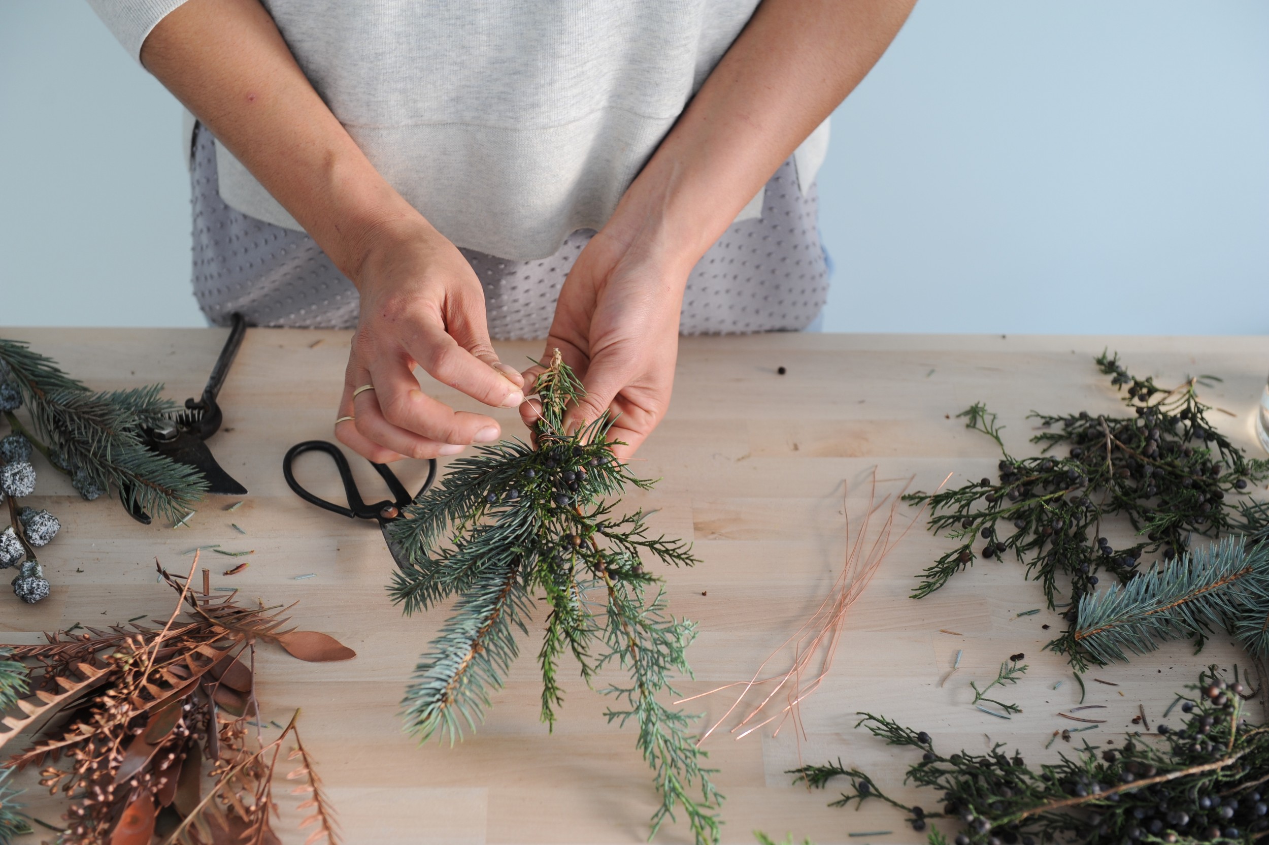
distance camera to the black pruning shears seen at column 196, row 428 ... 0.73 m
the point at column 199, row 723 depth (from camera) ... 0.59 m
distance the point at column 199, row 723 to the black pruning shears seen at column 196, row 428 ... 0.22 m
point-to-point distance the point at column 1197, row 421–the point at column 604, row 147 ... 0.46 m
